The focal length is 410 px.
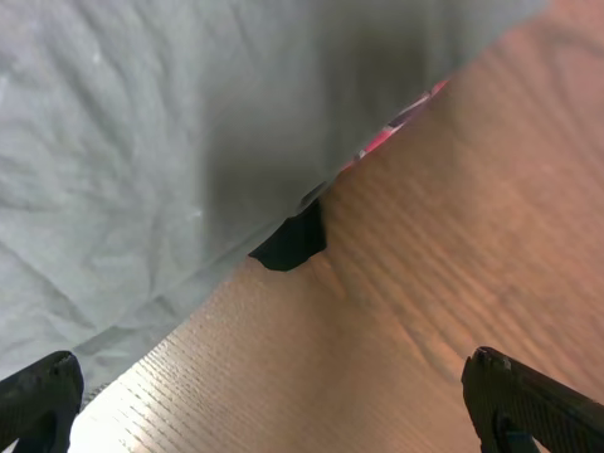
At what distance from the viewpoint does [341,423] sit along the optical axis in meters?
0.271

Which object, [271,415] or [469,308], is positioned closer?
[271,415]

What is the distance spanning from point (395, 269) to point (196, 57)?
185 millimetres

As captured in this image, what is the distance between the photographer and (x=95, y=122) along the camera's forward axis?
0.690 feet

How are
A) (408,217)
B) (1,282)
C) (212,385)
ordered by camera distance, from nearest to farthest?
(1,282) < (212,385) < (408,217)

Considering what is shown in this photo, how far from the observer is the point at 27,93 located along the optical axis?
0.202 metres

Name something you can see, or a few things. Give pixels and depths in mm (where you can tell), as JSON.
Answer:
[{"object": "red strip", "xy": [376, 141]}, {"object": "dark navy scrap", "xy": [292, 239], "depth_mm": 253}]

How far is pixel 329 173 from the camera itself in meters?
0.238

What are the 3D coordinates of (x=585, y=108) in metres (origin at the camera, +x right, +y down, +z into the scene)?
(0.218, -0.091, 0.328)

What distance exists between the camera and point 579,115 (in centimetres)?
32.7

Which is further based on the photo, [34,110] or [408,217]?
[408,217]

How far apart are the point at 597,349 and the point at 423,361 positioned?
5.58 inches

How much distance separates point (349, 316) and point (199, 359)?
0.331 feet

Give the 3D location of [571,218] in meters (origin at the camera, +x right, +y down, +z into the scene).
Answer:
(0.203, -0.006, 0.320)

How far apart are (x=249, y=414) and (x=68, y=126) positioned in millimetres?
201

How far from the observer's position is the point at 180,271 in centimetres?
21.6

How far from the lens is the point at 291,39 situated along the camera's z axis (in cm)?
23.6

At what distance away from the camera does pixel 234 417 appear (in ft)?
0.835
